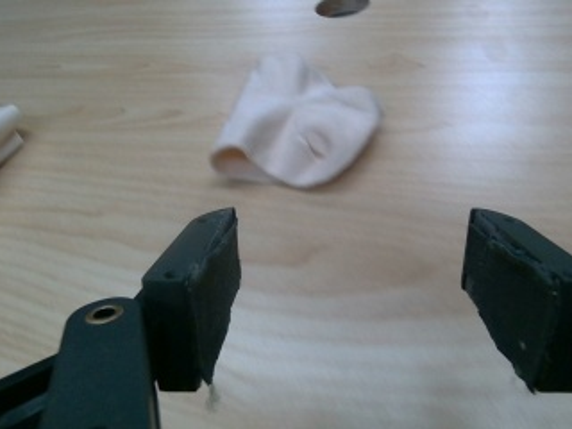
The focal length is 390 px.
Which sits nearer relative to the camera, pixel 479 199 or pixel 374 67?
pixel 479 199

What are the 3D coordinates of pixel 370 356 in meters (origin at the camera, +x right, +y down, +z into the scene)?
(0.033, 0.055, 0.148)

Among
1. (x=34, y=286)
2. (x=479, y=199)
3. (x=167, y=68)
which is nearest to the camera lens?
(x=479, y=199)

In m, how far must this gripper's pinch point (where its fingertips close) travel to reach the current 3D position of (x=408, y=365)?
0.066

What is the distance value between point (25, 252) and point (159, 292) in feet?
0.656

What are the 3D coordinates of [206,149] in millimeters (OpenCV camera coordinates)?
(-50, -42, 253)

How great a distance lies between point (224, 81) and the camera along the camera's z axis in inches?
11.92

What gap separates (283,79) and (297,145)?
48 mm

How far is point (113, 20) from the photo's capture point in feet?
1.420

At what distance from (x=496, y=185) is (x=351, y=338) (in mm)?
107

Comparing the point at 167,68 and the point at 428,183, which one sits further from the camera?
the point at 167,68

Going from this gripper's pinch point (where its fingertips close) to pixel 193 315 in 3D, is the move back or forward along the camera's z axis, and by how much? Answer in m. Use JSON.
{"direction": "back", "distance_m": 0.040}

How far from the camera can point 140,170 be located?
9.98 inches

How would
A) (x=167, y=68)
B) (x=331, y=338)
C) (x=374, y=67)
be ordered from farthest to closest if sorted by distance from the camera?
(x=167, y=68)
(x=374, y=67)
(x=331, y=338)

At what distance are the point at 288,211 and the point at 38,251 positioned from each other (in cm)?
14.2

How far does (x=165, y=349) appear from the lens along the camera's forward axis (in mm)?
73

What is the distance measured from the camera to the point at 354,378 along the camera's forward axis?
145 millimetres

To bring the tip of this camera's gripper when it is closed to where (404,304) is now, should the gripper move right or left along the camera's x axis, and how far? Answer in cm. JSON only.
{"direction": "right", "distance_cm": 3.1}

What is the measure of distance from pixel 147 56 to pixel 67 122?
0.096 metres

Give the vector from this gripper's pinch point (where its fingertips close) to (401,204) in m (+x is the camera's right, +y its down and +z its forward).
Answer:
(0.039, -0.011, 0.080)

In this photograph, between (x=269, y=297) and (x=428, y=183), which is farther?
(x=428, y=183)

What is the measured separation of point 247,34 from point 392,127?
187 millimetres

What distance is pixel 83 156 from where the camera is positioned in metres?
0.278

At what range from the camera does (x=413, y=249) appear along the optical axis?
6.83 inches

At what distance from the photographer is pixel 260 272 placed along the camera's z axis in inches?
7.26

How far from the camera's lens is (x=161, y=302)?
7.1cm

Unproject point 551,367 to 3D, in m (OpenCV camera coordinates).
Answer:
(0.048, 0.028, 0.066)
